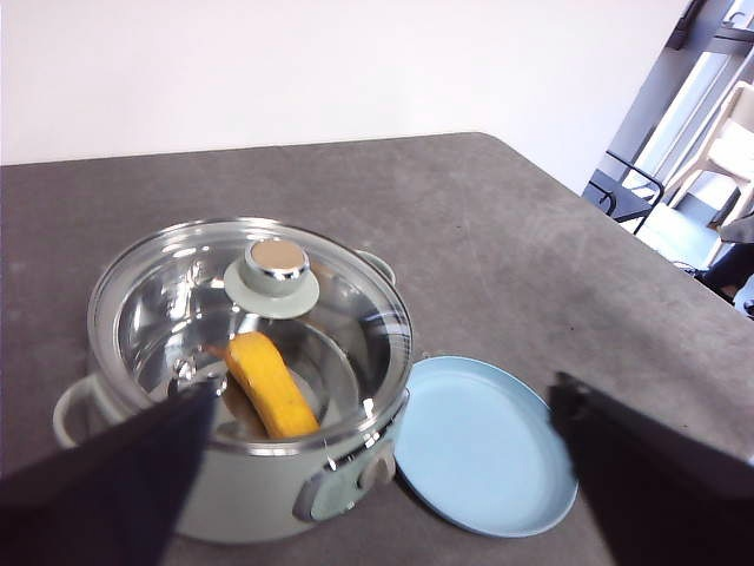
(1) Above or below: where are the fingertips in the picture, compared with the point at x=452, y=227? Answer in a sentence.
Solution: In the picture, the fingertips are below the point at x=452, y=227.
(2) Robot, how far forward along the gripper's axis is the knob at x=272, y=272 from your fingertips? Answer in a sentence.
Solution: The approach depth from the fingertips to the knob at x=272, y=272 is about 23.7 cm.
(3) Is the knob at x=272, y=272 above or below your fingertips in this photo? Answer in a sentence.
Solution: In the photo, the knob at x=272, y=272 is above the fingertips.
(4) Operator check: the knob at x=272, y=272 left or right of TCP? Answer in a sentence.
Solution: Relative to my fingers, the knob at x=272, y=272 is on my left.
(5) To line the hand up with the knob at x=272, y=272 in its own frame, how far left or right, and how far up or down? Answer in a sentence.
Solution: The alignment correction needed for the knob at x=272, y=272 in the gripper's own frame is 7.9 cm left and 5.2 cm down.
